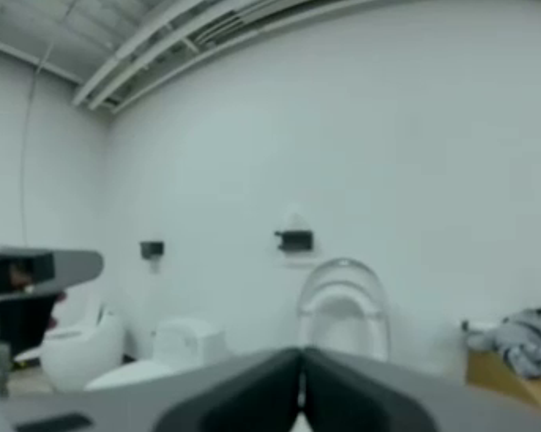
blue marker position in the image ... not in frame
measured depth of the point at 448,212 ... 84.5 cm
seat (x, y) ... 343,298
